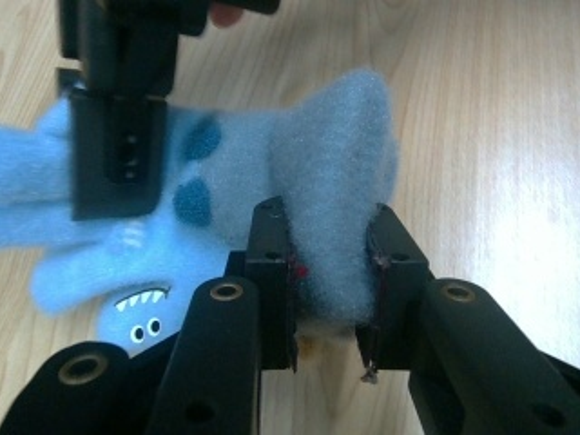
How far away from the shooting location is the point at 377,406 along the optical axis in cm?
12.3

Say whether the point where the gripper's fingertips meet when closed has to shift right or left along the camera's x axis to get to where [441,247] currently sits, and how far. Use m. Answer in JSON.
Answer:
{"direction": "right", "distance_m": 0.045}

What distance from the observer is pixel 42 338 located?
15.4cm

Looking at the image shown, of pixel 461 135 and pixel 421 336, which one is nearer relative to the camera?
pixel 421 336

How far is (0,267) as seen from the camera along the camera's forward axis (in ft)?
0.560

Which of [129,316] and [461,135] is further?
[461,135]

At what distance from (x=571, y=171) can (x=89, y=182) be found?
15.4 centimetres

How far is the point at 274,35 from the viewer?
19.0cm

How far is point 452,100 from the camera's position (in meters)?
0.159

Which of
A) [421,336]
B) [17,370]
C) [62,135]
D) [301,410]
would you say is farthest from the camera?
[17,370]

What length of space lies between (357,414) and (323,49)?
15.1 cm

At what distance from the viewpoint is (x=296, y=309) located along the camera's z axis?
8.6 centimetres

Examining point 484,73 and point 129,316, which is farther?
point 484,73

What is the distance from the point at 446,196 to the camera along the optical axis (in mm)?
144

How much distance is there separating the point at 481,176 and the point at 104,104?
0.413 feet

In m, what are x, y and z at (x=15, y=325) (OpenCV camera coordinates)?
(-0.113, 0.044, 0.158)

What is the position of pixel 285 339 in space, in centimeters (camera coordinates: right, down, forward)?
(-0.1, 2.4, 7.7)

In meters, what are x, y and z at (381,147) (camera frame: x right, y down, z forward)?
(0.021, -0.016, 0.089)

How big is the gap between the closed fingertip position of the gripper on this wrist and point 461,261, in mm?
56

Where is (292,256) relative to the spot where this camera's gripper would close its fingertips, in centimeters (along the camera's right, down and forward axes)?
(-0.7, 0.1, -2.8)

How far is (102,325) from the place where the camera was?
4.64 inches

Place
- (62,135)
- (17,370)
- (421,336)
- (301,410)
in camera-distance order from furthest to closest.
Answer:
(17,370) → (301,410) → (62,135) → (421,336)

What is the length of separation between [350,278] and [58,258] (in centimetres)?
9.3

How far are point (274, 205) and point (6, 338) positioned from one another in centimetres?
13.9

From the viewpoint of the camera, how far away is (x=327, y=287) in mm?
81

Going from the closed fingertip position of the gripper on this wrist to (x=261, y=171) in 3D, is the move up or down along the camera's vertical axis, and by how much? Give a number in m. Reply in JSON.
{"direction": "up", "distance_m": 0.019}

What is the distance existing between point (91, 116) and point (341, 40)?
13.1 cm
